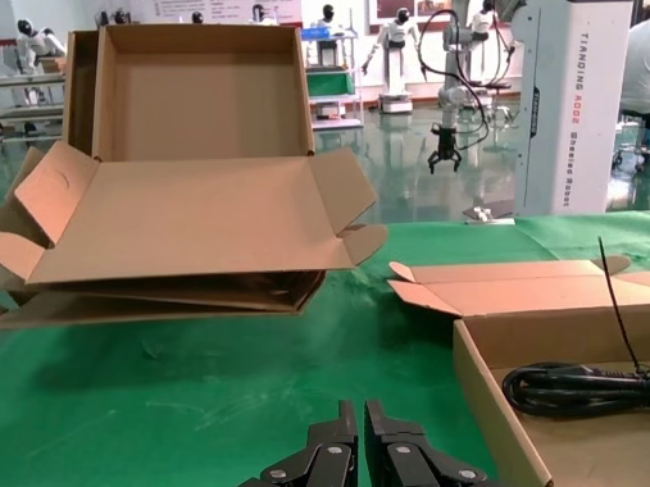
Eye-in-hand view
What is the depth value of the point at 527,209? around 189.5 cm
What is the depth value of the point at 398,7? around 513.8 cm
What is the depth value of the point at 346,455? around 12.2 cm
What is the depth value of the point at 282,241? around 43.0 cm
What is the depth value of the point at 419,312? around 50.9 cm
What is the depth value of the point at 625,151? around 377.7 cm
